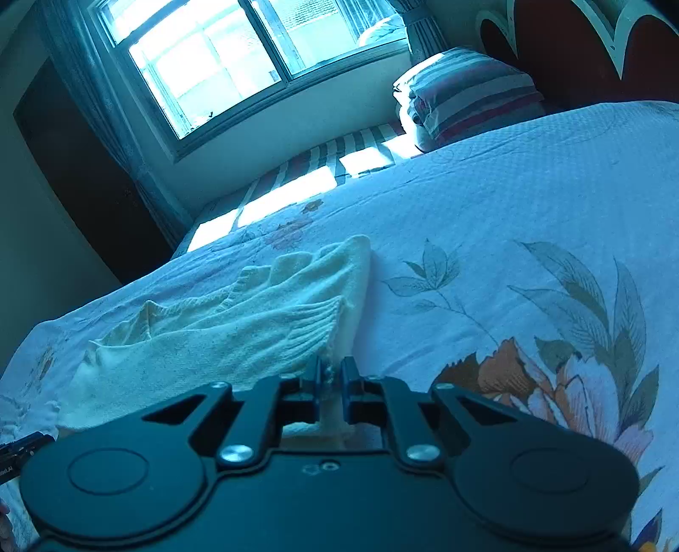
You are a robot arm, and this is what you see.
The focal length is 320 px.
> Say the depth of the surface at (x=377, y=365).
(A) 10cm
(B) 6cm
(C) 17cm
(C)
> Under 190cm from the camera, the surface at (x=264, y=201)?
(A) No
(B) Yes
(B)
> So how far away from us is the surface at (x=490, y=332) in this picture?
(A) 8cm
(B) 15cm
(B)
